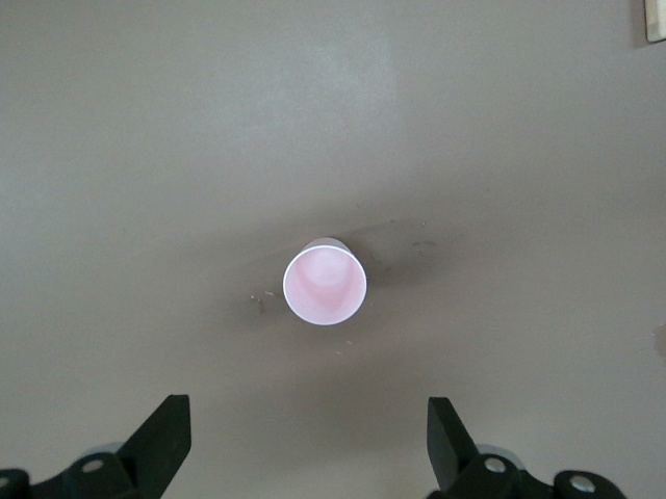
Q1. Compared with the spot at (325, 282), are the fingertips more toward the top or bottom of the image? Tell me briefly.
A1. The fingertips are closer to the bottom edge than the spot at (325, 282).

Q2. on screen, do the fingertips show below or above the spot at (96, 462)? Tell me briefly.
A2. The fingertips appear above the spot at (96, 462) in the shot.

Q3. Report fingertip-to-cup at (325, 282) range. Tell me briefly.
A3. About 279 millimeters straight-line.

